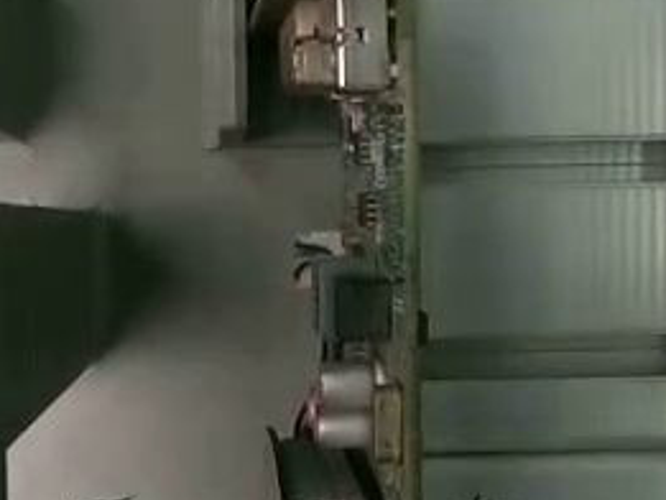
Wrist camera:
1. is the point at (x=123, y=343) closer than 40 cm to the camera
Yes.
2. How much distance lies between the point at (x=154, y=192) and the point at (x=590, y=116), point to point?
9.0 cm.
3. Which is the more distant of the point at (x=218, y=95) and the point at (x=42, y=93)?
The point at (x=42, y=93).
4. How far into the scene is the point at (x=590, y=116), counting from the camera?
20.9 cm.
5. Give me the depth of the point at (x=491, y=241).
20.9 cm.
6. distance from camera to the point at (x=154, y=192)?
19.8 cm.
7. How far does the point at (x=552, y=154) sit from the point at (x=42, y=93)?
10.4 cm.
